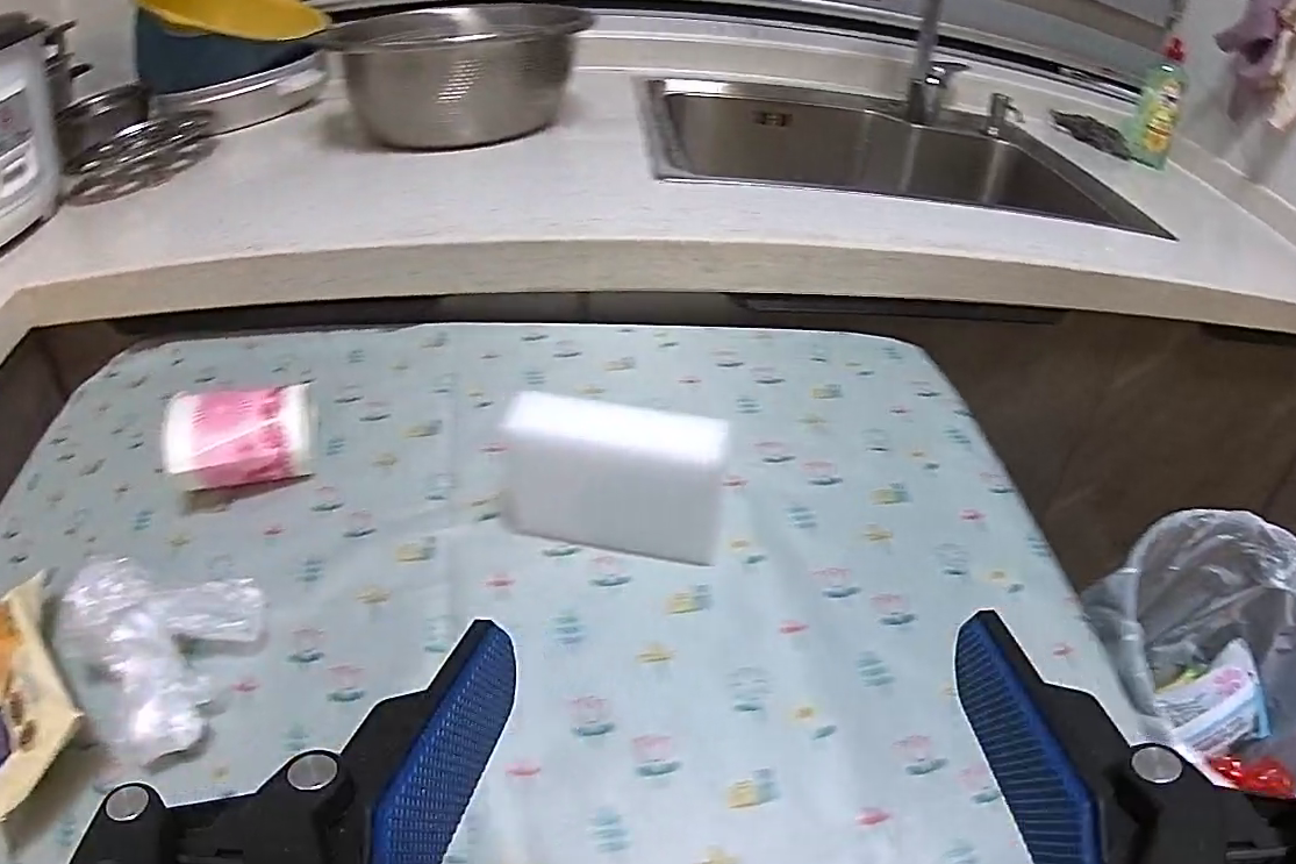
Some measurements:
Query: If this image had been mistakenly mirrored left-to-right, on which side of the pink-printed roll would the white foam block @ (x=618, y=490) appear, right or left?
(1) left
(2) right
Result: 1
Query: Sweeping the gripper from the image's left edge toward its right edge, which object does it meet first, the white foam block @ (x=618, y=490) or the pink-printed roll?
(1) the pink-printed roll
(2) the white foam block
Result: 1
